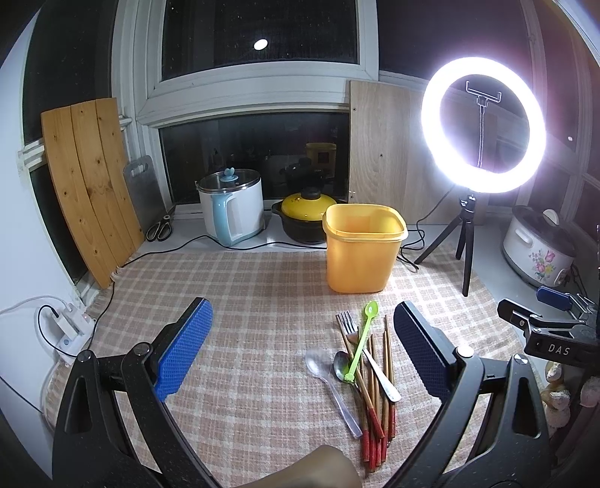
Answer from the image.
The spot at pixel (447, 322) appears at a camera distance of 35 centimeters.
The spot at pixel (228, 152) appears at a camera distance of 68 centimeters.
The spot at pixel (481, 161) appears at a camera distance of 32 centimeters.
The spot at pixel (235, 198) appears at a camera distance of 52 centimeters.
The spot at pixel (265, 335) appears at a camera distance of 36 centimeters.
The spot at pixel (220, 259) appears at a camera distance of 53 centimeters.
